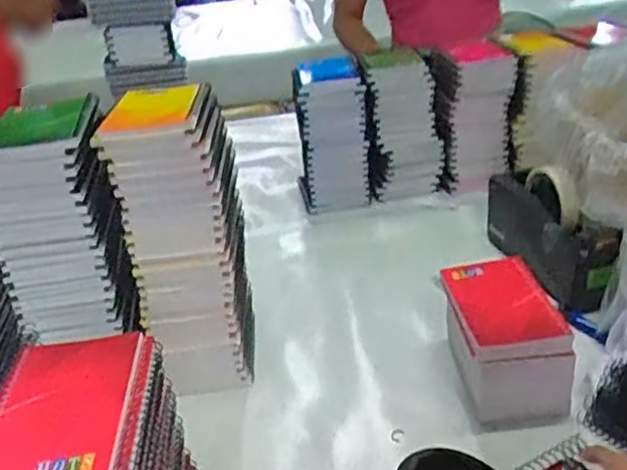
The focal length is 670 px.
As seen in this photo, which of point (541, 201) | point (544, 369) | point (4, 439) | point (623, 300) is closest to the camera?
point (4, 439)

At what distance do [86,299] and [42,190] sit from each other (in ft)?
0.374

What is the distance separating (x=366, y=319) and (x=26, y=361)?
42.1 cm

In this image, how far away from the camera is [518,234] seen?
810 mm

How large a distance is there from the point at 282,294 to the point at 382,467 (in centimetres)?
26.8

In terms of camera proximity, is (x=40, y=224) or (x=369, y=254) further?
(x=369, y=254)

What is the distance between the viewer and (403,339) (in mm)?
727

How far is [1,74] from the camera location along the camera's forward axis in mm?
1366

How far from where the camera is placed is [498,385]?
0.564 metres

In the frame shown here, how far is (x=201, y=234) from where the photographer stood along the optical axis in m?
0.594

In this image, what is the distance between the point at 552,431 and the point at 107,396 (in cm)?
38.0

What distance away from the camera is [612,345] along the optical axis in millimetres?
620

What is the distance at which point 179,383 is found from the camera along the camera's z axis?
0.658 metres

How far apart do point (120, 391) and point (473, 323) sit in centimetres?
29.8

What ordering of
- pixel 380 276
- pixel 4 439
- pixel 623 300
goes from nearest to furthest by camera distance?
pixel 4 439, pixel 623 300, pixel 380 276

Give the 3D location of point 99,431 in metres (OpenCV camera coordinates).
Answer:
(-0.119, 0.110, 0.375)

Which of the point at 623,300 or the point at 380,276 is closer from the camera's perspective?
the point at 623,300

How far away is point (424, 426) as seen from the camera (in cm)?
59.9

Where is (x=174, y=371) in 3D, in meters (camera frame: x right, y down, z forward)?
(-0.135, 0.132, 0.653)

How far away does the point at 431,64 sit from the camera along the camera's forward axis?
0.925 m

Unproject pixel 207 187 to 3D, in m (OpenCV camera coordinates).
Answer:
(-0.091, -0.041, 0.575)

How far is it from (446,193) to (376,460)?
0.483m
